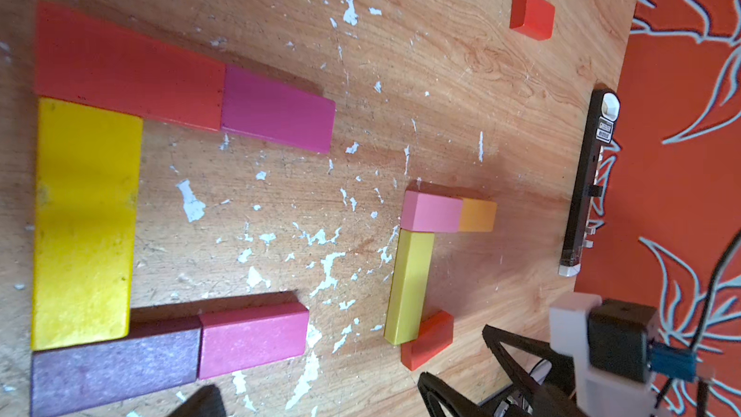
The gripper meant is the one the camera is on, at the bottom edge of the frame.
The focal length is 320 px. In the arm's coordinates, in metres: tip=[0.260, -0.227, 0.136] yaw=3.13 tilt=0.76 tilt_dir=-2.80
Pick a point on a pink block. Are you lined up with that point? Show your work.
Pink block: at (250, 337)
Going straight down, the gripper lands at: (240, 278)
Error right in the picture ≈ -0.002 m
Error up in the picture ≈ -0.027 m
Picture right, in the arm's axes = (cos(yaw), sin(yaw)) = (cos(3.13), sin(3.13)) = (-1.000, 0.012)
Picture up, in the arm's axes = (-sin(yaw), cos(yaw)) = (-0.012, -1.000)
Move = error right * picture right + error up * picture up = -0.002 * (-1.000, 0.012) + (-0.027) * (-0.012, -1.000) = (0.002, 0.027) m
Goal = tip + move = (0.260, -0.227) + (0.002, 0.027) = (0.262, -0.200) m
Length of the move = sqrt(0.002^2 + 0.027^2) = 0.027 m
Lined up (within 0.02 m)? 0.027 >= 0.02, so no
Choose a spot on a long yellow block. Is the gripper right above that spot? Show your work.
Long yellow block: at (90, 141)
Going straight down, the gripper lands at: (240, 278)
Error right in the picture ≈ -0.053 m
Error up in the picture ≈ 0.071 m
Picture right, in the arm's axes = (cos(yaw), sin(yaw)) = (cos(3.13), sin(3.13)) = (-1.000, 0.012)
Picture up, in the arm's axes = (-sin(yaw), cos(yaw)) = (-0.012, -1.000)
Move = error right * picture right + error up * picture up = -0.053 * (-1.000, 0.012) + 0.071 * (-0.012, -1.000) = (0.052, -0.072) m
Goal = tip + move = (0.260, -0.227) + (0.052, -0.072) = (0.312, -0.299) m
Length of the move = sqrt(0.052^2 + (-0.072)^2) = 0.089 m
Lined up (within 0.02 m)? 0.089 >= 0.02, so no
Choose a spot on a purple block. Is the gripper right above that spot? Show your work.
Purple block: at (269, 111)
Going straight down, the gripper lands at: (240, 278)
Error right in the picture ≈ 0.017 m
Error up in the picture ≈ 0.085 m
Picture right, in the arm's axes = (cos(yaw), sin(yaw)) = (cos(3.13), sin(3.13)) = (-1.000, 0.012)
Picture up, in the arm's axes = (-sin(yaw), cos(yaw)) = (-0.012, -1.000)
Move = error right * picture right + error up * picture up = 0.017 * (-1.000, 0.012) + 0.085 * (-0.012, -1.000) = (-0.018, -0.085) m
Goal = tip + move = (0.260, -0.227) + (-0.018, -0.085) = (0.242, -0.312) m
Length of the move = sqrt((-0.018)^2 + (-0.085)^2) = 0.087 m
Lined up (within 0.02 m)? 0.087 >= 0.02, so no
